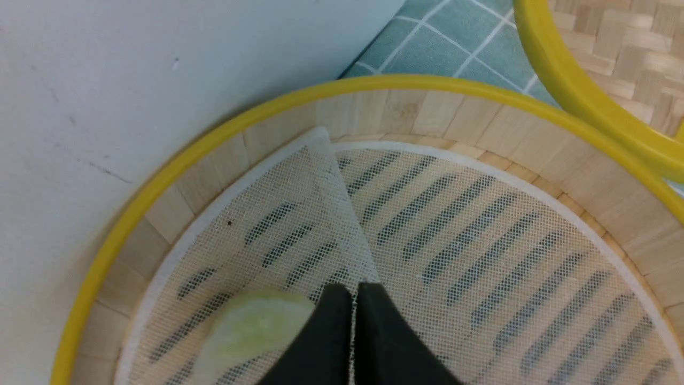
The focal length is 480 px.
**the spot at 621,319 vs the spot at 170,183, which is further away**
the spot at 621,319

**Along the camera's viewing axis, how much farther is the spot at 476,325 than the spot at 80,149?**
0.075 metres

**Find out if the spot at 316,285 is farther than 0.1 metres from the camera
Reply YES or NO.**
YES

